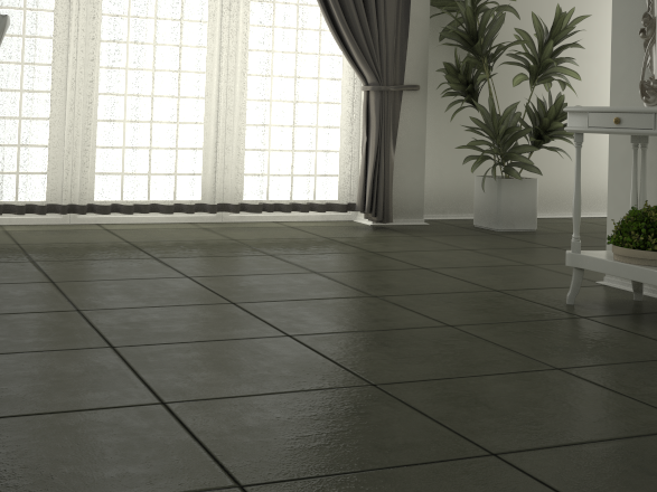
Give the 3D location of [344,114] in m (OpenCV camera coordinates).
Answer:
(0.11, -0.87, 6.56)

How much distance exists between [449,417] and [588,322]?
140 cm

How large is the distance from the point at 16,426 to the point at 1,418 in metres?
0.07

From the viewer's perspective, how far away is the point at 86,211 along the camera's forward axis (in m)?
5.96

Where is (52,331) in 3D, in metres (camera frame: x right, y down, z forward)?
(-0.90, 0.27, 3.29)

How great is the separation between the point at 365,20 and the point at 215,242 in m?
1.79

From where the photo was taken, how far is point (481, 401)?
2.67 m

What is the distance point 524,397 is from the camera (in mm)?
2726

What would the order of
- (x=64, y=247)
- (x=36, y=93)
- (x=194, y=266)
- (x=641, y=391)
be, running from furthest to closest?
(x=36, y=93) > (x=64, y=247) > (x=194, y=266) > (x=641, y=391)

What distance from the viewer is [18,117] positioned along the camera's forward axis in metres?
5.76

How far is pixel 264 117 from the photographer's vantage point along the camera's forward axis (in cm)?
630

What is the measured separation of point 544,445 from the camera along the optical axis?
2341 mm

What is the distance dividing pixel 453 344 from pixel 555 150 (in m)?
3.63

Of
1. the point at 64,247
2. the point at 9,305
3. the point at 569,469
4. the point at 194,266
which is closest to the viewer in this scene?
the point at 569,469

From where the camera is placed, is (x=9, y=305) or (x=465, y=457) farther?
(x=9, y=305)

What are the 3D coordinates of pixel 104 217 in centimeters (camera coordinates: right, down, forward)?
(-142, -18, 632)

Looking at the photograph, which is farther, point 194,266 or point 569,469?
point 194,266

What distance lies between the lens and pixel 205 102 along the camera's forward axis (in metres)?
6.23

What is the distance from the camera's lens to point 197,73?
6086mm

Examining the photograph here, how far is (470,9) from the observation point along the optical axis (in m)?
6.34

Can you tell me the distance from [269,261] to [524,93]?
3.39 metres

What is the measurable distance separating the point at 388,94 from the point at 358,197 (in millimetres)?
708

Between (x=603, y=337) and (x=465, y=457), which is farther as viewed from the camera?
(x=603, y=337)
